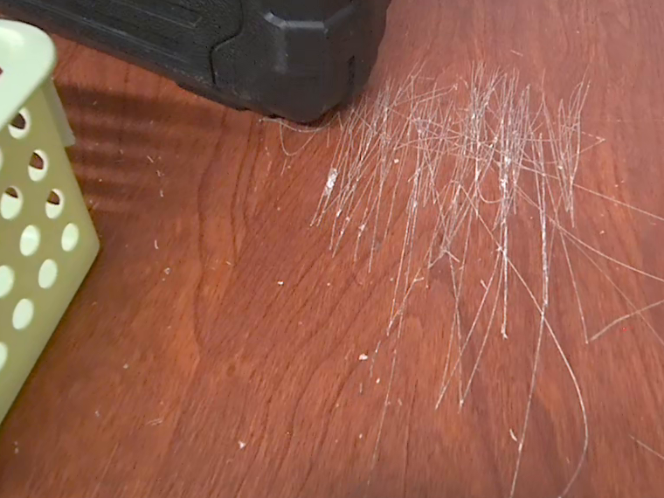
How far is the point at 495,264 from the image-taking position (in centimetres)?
22.2

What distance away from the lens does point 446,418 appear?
18.5cm

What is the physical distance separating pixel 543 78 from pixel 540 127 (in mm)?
40

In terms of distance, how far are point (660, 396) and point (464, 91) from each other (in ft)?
0.544

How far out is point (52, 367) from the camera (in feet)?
0.671

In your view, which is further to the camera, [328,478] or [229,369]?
[229,369]

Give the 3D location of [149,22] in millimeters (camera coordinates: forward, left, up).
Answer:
(262, 75, 90)

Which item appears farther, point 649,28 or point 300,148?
point 649,28

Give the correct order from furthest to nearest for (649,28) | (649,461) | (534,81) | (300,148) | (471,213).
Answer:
(649,28) → (534,81) → (300,148) → (471,213) → (649,461)

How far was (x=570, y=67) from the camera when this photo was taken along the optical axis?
30.1 centimetres

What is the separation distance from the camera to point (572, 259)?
221 mm

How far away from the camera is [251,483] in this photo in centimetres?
17.7

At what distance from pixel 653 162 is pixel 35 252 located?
0.246 m

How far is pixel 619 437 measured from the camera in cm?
17.7

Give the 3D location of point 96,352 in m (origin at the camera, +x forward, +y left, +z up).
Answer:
(0.208, 0.076, -0.032)

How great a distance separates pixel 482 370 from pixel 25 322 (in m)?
0.143

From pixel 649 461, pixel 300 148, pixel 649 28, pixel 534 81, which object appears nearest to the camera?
pixel 649 461

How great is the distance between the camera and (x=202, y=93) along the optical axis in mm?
287

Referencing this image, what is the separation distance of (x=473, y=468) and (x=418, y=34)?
0.228 metres

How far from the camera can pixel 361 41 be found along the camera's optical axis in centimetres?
24.8

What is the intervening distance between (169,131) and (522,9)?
0.686ft

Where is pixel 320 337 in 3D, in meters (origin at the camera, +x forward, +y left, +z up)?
(0.206, 0.003, -0.028)

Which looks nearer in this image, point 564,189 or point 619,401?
point 619,401
